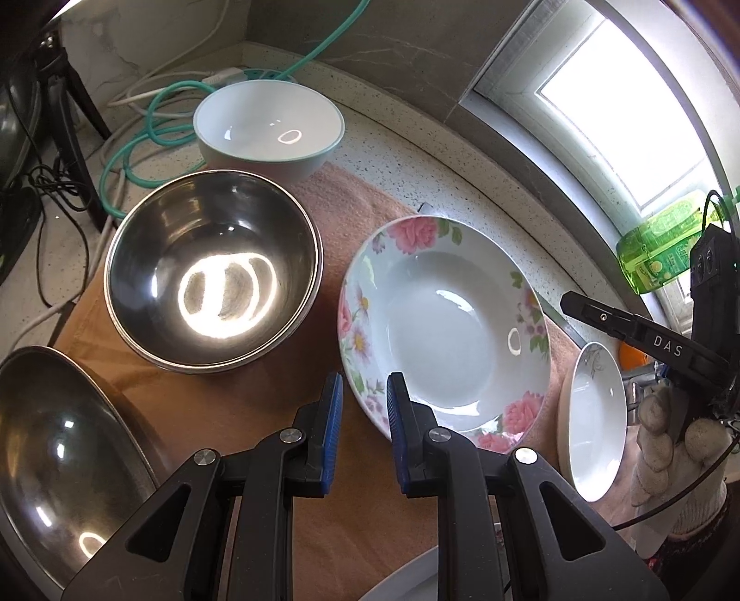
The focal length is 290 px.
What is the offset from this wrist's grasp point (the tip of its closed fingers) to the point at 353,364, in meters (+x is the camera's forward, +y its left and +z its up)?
(0.014, 0.006, 0.005)

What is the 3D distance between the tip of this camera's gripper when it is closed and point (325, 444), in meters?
0.053

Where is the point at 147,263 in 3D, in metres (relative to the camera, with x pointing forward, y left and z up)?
(0.119, 0.118, 0.024)

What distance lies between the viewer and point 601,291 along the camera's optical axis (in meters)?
0.347

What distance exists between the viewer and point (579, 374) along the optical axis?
0.819 feet

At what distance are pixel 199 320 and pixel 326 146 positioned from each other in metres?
0.135

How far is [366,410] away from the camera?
0.136m

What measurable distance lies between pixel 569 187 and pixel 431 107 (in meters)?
0.226

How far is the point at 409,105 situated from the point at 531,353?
0.325 m

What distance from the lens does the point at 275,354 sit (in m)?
0.161

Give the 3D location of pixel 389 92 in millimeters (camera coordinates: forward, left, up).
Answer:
(297, -33, 285)

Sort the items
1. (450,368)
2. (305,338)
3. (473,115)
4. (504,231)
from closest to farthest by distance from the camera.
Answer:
(305,338), (450,368), (473,115), (504,231)

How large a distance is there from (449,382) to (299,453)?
14.2 centimetres

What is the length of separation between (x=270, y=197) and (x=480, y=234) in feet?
0.540

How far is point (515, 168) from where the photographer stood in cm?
30.3

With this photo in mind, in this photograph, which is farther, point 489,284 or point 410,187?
point 410,187

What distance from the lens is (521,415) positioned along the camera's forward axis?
0.174 meters

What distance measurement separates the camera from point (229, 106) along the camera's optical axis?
0.159 meters

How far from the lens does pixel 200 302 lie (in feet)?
0.468

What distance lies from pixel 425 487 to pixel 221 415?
0.409 ft

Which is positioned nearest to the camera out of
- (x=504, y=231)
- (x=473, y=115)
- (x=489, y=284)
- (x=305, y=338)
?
(x=305, y=338)

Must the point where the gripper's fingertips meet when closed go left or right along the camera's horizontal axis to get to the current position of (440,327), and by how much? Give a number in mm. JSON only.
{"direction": "right", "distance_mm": 57}

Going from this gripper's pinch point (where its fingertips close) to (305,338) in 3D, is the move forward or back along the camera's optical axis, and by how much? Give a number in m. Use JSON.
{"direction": "forward", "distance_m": 0.040}

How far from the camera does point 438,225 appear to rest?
0.205 m

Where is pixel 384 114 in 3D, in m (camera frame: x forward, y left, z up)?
(0.318, -0.027, 0.259)

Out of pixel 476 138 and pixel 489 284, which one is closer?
pixel 489 284

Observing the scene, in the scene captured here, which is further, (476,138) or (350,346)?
(476,138)
